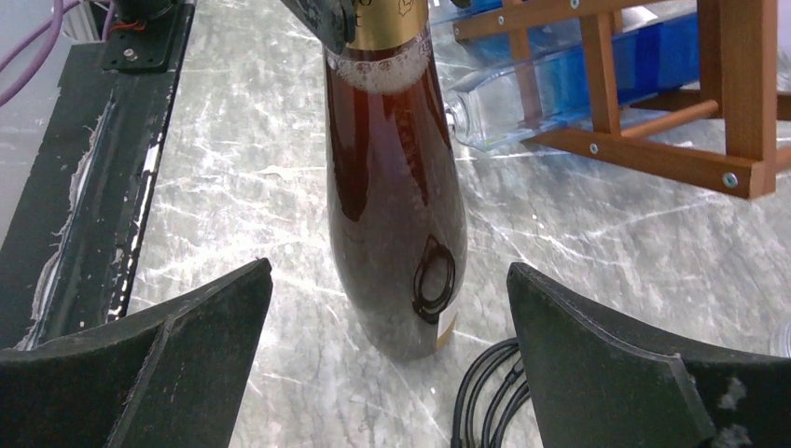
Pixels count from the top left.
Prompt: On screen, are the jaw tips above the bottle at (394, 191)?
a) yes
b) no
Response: b

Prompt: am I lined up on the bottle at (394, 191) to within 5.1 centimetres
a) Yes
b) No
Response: a

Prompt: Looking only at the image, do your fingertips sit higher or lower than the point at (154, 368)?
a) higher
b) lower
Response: a

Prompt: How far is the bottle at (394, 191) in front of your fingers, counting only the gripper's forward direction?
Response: 0.8 inches

